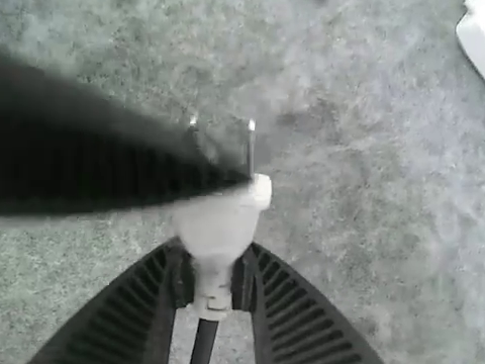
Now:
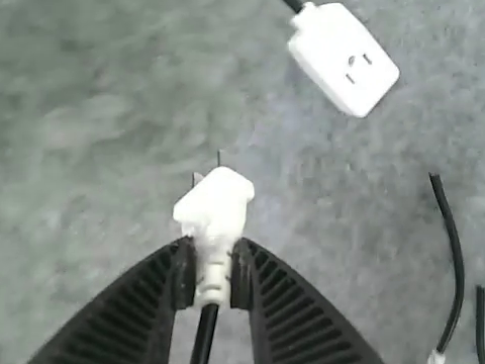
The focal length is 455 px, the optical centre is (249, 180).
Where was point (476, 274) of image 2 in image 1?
out of view
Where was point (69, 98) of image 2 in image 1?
[254, 77]
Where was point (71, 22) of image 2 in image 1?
[262, 5]
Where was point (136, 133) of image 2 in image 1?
[313, 114]
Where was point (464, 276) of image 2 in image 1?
out of view
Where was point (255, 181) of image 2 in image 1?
[420, 167]
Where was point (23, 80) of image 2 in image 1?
[214, 57]
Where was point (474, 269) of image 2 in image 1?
out of view
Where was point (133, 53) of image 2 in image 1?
[315, 35]
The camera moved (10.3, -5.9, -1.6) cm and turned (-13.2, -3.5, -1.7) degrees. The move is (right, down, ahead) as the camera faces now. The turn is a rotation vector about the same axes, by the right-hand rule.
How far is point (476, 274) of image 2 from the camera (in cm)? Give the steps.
Same point in image 1: out of view, so can't triangulate
Depth ≈ 28.8 cm
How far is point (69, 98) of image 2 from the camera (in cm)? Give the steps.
Same point in image 1: (254, 77)
Lens distortion: small
Without the rotation = (254, 77) rotated by (13.2, 3.5, 1.7) degrees = (289, -41)
Disparity in x = 289 − 69 = 220 px
Pixels from centre = 289 − 249 = 40 px
Depth = (focal length × move right − pixels from centre × move ahead) / disparity = (455 × 10.3 − 40 × (-1.6)) / 220 = (4686.5 − (-64)) / 220 = 4750.5 / 220 = 21.6 cm
